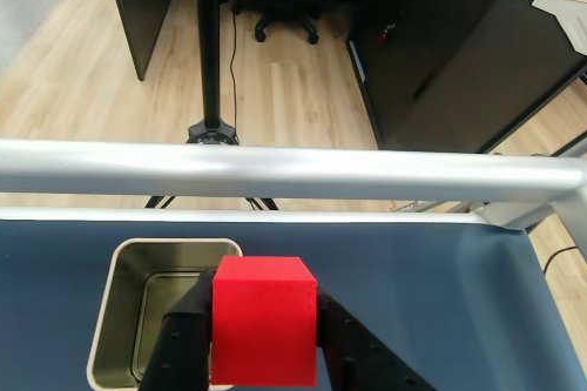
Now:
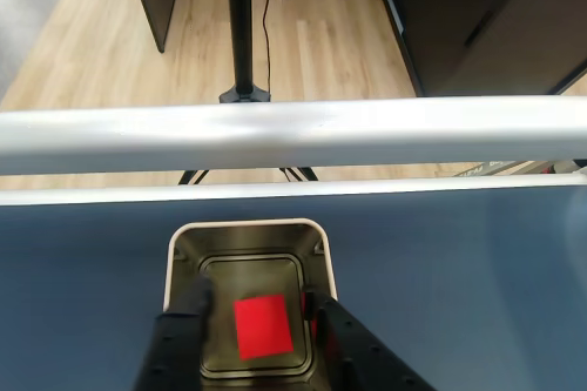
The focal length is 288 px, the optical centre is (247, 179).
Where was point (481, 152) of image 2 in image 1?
[375, 192]
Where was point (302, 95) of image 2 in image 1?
[272, 130]
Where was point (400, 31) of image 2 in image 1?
[363, 80]
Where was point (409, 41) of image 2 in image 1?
[369, 89]
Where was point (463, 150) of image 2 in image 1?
[361, 190]
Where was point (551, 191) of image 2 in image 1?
[446, 227]
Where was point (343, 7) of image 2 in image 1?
[313, 54]
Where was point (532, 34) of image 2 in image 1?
[469, 93]
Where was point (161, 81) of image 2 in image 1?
[138, 107]
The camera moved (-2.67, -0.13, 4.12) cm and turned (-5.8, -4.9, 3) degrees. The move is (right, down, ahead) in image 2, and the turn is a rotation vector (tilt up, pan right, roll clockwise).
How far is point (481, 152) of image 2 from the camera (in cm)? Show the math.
Same point in image 1: (375, 192)
Lens distortion: small
With the camera's turn undone = (375, 192) rotated by (5.8, 4.9, -3) degrees = (406, 155)
Parallax in x = 406 - 481 = -75 px
Pixels from centre = 406 - 247 = 159 px
Depth = (focal length × move right - pixels from centre × move ahead) / parallax = (288 × (-2.67) - 159 × 4.12) / (-75) = (-768.96 - 655.08) / (-75) = -1424.04 / (-75) = 19.0 cm
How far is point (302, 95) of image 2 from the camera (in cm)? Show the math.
Same point in image 1: (272, 130)
Lens distortion: small
With the camera's turn undone = (272, 130) rotated by (5.8, 4.9, -3) degrees = (294, 97)
Parallax in x = 294 - 302 = -8 px, too small to triangulate
Depth by eye ≈ 151.6 cm
